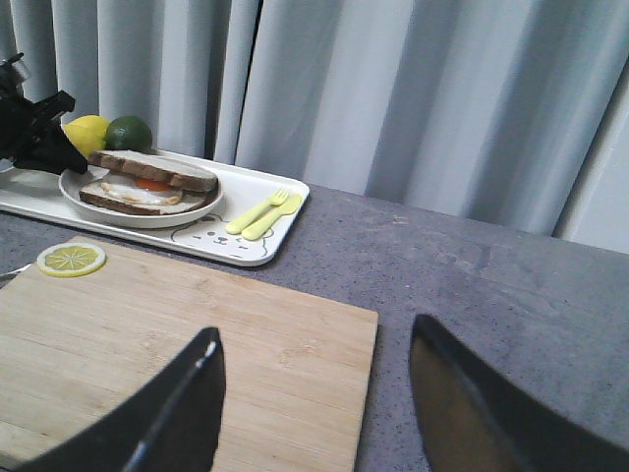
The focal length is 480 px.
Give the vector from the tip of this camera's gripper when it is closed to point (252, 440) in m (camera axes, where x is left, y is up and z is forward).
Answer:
(0.042, -0.110, 0.206)

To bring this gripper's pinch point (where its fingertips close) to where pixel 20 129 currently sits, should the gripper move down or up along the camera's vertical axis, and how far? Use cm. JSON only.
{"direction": "up", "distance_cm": 14.0}

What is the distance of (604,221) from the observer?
725 mm

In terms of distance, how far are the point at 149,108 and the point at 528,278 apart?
670 mm

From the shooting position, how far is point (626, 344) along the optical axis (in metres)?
0.523

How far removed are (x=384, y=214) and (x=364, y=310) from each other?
11.23 inches

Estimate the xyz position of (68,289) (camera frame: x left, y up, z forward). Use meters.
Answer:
(0.215, -0.057, 0.430)

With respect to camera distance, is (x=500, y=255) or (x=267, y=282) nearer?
(x=267, y=282)

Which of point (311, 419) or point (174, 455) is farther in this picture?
point (311, 419)

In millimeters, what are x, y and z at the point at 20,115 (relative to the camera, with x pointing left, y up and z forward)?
(329, 123, 551)

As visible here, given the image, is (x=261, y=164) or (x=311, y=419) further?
(x=261, y=164)

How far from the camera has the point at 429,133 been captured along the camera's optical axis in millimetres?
770

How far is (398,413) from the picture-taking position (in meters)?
0.383

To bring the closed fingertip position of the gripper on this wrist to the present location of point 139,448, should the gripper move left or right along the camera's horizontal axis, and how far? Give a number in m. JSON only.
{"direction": "left", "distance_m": 0.027}

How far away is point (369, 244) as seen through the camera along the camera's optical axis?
0.639 meters

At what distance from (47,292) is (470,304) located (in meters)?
0.426

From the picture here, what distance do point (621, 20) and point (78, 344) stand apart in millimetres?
722

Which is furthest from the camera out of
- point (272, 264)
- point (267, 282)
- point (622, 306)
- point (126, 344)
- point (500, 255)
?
point (500, 255)

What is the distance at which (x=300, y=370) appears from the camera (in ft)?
1.267

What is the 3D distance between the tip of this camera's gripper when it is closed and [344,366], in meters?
0.296

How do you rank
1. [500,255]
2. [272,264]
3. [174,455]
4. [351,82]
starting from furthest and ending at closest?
[351,82], [500,255], [272,264], [174,455]

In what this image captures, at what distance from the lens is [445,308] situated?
530 mm

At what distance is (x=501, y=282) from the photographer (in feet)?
1.971

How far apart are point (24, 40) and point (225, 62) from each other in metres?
0.354

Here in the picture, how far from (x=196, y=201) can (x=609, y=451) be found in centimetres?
58.5

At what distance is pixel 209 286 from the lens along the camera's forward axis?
1.532 ft

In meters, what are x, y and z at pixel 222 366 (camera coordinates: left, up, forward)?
(0.020, -0.031, 0.106)
